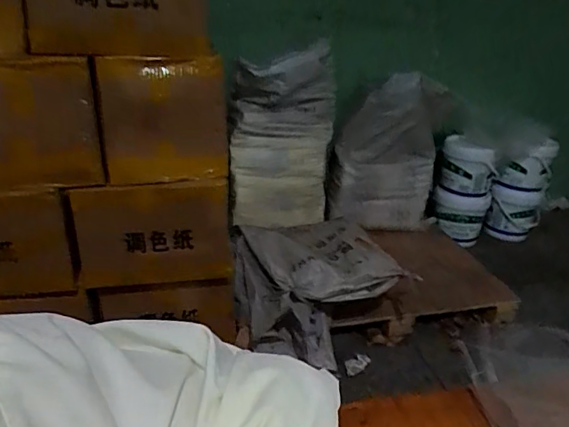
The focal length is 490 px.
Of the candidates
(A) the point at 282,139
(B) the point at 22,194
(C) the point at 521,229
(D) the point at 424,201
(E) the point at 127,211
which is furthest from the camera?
(C) the point at 521,229

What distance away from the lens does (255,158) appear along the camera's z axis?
194.6 centimetres

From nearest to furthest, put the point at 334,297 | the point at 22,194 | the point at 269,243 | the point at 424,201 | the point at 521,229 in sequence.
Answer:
the point at 22,194
the point at 334,297
the point at 269,243
the point at 424,201
the point at 521,229

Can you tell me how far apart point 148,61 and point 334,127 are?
1.042 metres

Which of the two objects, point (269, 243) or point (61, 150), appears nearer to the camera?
point (61, 150)

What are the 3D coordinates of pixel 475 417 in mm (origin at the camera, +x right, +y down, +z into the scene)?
(184, 196, 470)

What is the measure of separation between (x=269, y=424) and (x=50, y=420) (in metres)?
0.115

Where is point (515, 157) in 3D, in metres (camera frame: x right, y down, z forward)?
(1.064, -0.260, 2.254)

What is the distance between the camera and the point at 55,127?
1.071 metres

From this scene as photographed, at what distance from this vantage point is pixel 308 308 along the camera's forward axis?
4.859 feet

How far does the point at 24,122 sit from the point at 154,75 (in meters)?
0.308

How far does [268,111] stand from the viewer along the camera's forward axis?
183.0cm

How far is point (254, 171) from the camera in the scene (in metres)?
1.976

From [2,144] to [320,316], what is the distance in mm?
994

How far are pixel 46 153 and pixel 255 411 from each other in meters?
1.022

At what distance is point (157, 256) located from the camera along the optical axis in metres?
1.266

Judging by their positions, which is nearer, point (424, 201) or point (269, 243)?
point (269, 243)

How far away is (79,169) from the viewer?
1.139 m

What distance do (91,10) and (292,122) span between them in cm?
96.6

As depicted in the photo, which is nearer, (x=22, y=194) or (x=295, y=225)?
(x=22, y=194)

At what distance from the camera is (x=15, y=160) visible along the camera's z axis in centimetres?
104.5

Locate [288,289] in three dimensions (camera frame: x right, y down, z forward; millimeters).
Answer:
(11, 226, 1451)

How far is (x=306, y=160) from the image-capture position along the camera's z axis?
6.563 ft
